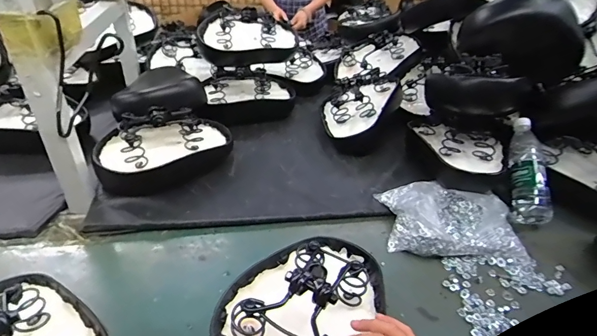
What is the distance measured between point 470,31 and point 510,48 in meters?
0.092

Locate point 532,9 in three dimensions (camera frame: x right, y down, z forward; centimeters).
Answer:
(45.1, -30.5, 74.3)

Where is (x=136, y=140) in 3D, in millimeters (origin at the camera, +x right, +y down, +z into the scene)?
(-321, -55, 765)

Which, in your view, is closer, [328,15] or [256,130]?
[256,130]

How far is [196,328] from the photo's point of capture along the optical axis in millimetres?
572

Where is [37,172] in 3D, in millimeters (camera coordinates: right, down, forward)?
(-555, 9, 820)

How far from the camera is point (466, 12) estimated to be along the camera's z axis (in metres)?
1.070

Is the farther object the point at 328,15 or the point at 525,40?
the point at 328,15

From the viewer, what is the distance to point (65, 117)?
65.1 cm

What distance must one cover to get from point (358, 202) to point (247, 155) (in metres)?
0.296

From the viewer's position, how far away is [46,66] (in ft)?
1.988

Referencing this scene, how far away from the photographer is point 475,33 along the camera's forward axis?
0.841 m

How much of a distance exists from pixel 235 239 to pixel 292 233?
107 millimetres

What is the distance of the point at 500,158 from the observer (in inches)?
31.00

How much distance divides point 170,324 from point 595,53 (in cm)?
106.6

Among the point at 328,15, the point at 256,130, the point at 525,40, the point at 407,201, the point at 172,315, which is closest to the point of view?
the point at 172,315

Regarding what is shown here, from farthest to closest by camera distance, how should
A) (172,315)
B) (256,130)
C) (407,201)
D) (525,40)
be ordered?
(256,130), (525,40), (407,201), (172,315)

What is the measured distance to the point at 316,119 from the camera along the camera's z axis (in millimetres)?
1104

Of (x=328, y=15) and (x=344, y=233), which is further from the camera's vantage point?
(x=328, y=15)

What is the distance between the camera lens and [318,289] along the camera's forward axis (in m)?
0.475

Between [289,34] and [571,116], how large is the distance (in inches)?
29.23

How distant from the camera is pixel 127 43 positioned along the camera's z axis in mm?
1110

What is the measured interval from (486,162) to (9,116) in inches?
42.01
